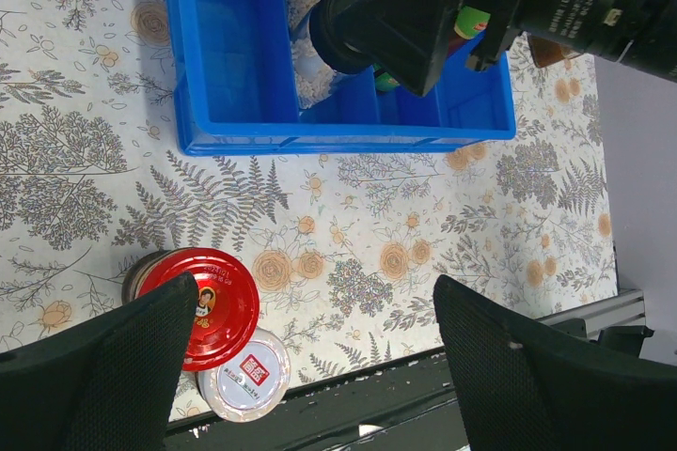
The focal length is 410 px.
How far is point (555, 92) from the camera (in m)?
0.636
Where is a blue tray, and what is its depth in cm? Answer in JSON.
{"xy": [236, 102], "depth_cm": 37.0}
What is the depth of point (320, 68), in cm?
32.3
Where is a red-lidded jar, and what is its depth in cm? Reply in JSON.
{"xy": [228, 309], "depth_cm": 22.1}
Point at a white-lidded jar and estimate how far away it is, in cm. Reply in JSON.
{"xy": [244, 385], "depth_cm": 26.4}
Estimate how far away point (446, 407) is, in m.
0.477
